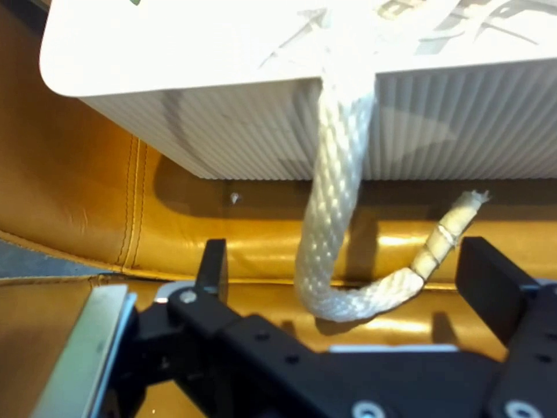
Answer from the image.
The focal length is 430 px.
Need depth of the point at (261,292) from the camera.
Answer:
0.323 m.
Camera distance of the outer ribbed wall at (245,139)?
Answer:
0.251 m.
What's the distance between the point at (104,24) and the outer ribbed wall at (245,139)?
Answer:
0.102 m.
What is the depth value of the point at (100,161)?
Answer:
0.313 m.
